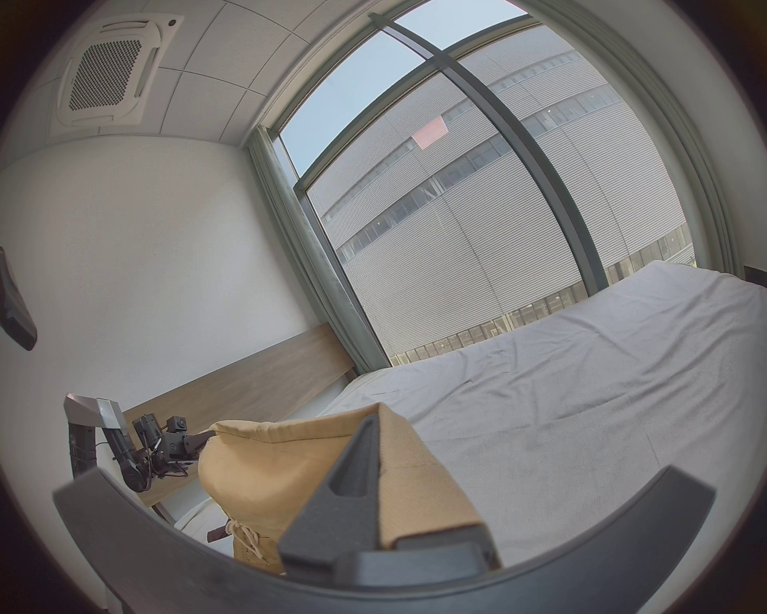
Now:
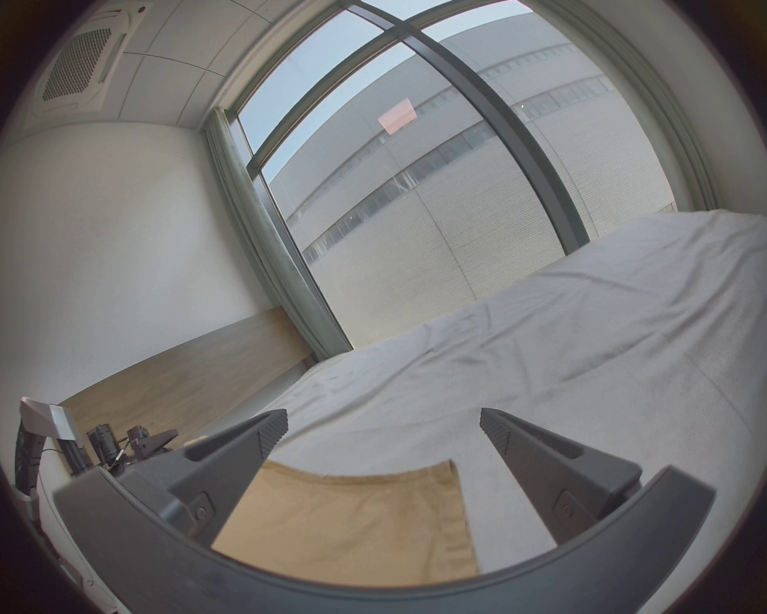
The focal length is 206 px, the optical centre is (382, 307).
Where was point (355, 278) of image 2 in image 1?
[397, 302]
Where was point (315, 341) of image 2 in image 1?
[357, 355]
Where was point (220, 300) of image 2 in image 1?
[274, 316]
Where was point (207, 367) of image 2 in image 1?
[266, 379]
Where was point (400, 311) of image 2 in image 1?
[436, 334]
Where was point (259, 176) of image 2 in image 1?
[305, 199]
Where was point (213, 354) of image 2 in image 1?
[272, 367]
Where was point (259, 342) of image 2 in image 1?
[310, 356]
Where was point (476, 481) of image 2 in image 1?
[502, 473]
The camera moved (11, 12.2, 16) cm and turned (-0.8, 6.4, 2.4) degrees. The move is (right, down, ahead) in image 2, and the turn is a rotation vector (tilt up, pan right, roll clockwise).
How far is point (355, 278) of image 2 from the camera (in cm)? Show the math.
In image 1: (397, 302)
Lens distortion: small
Corrected for the turn = (397, 302) rotated by (0.8, -6.4, -2.4) degrees = (374, 299)
Shift in y = 299 − 278 = 21 px
Pixels from centre = 299 − 307 = -8 px
Depth = (focal length × move down − pixels from centre × move ahead) / shift = (206 × 12.2 − (-8) × 16) / 21 = (2513.2 − (-128)) / 21 = 2641.2 / 21 = 125.8 cm
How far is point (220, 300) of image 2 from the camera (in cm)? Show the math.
In image 1: (274, 316)
Lens distortion: too large to triangulate
Estimated depth ≈ 105.2 cm
